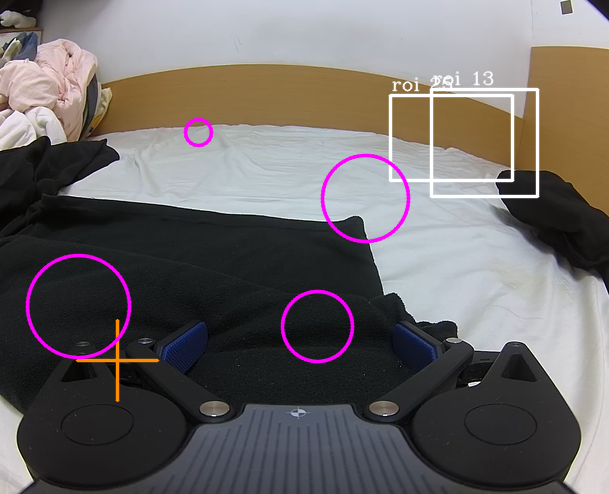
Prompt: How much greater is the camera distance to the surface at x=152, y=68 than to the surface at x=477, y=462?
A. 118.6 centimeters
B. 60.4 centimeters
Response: B

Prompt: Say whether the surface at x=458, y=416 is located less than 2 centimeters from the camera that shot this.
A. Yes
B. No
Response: B

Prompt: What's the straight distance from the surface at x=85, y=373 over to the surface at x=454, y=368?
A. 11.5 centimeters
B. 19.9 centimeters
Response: A

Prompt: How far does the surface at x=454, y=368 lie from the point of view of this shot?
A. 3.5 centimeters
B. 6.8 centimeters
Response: B

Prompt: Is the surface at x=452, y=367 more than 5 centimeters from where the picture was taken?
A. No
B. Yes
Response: B

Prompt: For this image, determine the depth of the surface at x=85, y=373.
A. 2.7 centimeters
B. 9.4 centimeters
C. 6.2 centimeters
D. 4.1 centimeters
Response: C

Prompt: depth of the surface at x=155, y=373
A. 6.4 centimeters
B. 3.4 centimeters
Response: A

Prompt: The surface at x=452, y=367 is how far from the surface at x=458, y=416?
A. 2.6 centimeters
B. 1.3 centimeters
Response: A

